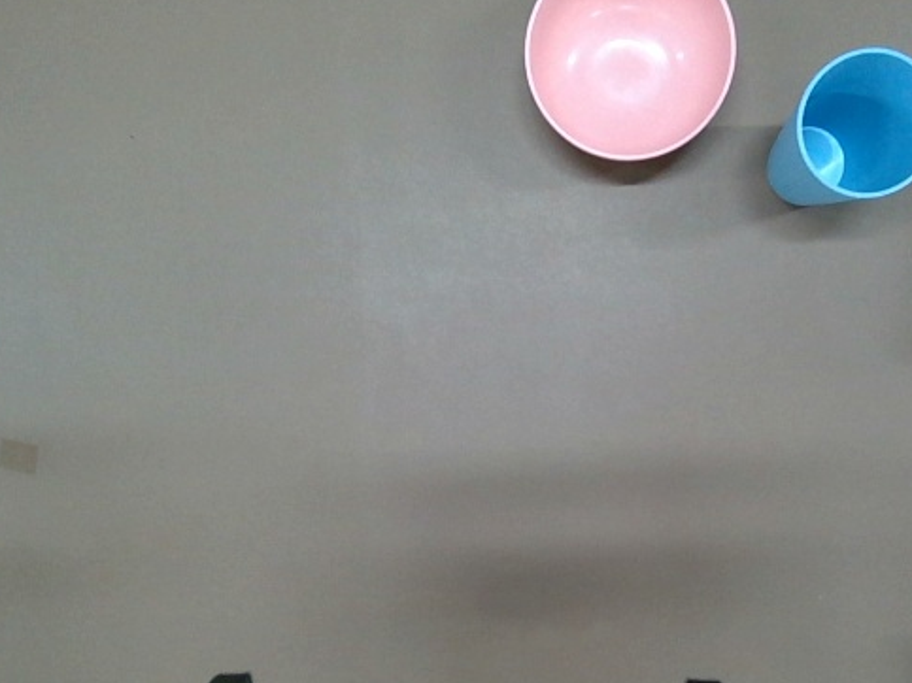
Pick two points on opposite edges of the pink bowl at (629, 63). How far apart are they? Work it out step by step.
Physical span ≈ 13.6 cm
Edge pixels: (525, 67), (735, 67)
Span in pixels = 735 - 525 = 210 px
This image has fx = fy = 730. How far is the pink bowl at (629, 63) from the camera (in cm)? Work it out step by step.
Depth = focal length × physical span / span in pixels = 730 × 13.6 / 210 = 47.3 cm
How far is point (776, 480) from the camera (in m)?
0.55
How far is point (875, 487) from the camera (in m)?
0.55
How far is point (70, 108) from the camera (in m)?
0.54
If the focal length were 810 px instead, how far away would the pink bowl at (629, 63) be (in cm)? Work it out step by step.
Depth = focal length × physical span / span in pixels = 810 × 13.6 / 210 = 52.5 cm
